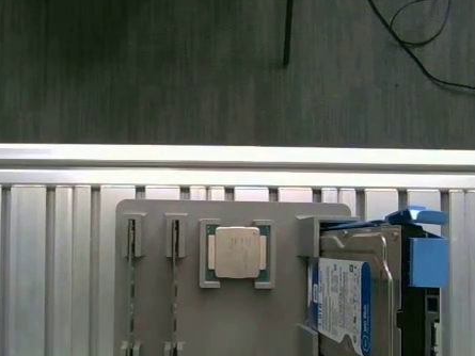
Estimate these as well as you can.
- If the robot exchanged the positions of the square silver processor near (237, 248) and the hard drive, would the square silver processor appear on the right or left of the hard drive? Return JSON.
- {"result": "right"}
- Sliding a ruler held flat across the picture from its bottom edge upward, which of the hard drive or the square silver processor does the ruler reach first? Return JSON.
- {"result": "the hard drive"}
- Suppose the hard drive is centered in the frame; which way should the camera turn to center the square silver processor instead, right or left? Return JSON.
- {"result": "left"}
